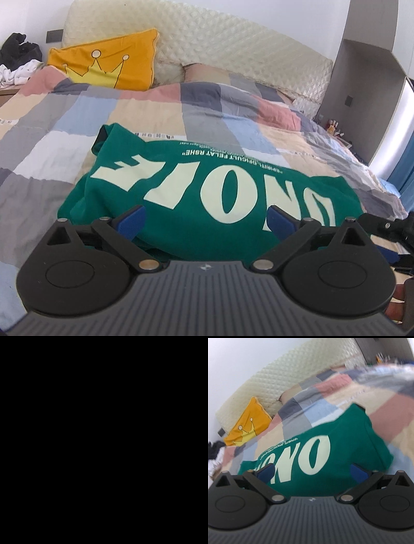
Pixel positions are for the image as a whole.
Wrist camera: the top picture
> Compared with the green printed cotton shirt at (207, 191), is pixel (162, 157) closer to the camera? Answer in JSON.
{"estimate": false}
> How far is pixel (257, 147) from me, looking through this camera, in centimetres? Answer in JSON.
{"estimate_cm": 61.7}
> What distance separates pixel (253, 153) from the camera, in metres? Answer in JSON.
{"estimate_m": 0.567}
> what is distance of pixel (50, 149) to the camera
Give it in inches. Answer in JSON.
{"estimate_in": 13.5}
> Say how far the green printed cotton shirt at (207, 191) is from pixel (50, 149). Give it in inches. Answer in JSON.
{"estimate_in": 15.1}
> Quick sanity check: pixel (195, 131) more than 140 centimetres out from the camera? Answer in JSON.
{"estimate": false}
